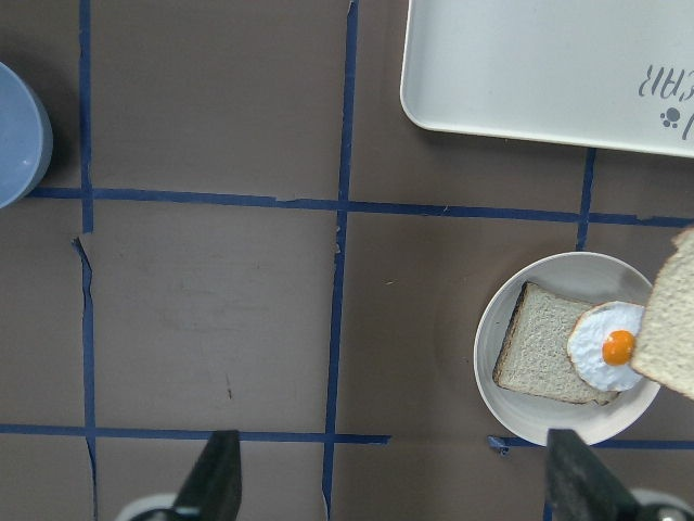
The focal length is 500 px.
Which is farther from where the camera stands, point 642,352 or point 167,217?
point 167,217

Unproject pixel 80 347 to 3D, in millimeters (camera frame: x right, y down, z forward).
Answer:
(-262, 83, 489)

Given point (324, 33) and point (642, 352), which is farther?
point (324, 33)

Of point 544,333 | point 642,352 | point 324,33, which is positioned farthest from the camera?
point 544,333

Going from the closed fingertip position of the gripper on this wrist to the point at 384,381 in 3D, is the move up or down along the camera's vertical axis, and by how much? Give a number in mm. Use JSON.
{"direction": "down", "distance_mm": 63}

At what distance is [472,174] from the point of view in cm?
48.7

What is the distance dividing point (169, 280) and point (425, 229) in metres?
0.253

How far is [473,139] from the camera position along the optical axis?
482mm

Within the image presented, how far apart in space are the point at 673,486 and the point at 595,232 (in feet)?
0.983

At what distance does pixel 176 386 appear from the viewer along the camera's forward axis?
0.500m

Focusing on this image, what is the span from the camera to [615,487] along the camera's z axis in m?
0.112

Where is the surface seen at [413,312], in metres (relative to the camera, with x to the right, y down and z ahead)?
(0.064, 0.049, 0.503)

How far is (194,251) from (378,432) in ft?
0.855

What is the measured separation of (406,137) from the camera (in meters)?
0.478

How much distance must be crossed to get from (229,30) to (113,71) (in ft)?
0.365

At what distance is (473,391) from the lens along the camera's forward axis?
1.697 feet

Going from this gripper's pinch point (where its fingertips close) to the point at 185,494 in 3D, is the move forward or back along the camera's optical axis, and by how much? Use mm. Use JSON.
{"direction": "back", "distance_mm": 48}

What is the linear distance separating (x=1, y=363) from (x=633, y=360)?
0.566 m

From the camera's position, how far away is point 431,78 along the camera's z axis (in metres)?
0.470

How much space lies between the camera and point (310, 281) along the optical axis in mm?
493

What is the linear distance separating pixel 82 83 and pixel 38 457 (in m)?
0.368

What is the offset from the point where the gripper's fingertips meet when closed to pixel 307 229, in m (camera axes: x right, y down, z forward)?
(-0.054, -0.089, 0.325)

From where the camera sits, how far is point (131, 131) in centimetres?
46.4

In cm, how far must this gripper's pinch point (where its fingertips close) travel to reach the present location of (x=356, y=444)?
38.2

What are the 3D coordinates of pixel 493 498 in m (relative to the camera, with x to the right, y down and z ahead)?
(0.154, 0.252, 0.536)

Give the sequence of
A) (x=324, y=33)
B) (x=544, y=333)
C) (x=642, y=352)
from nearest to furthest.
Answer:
(x=642, y=352)
(x=324, y=33)
(x=544, y=333)
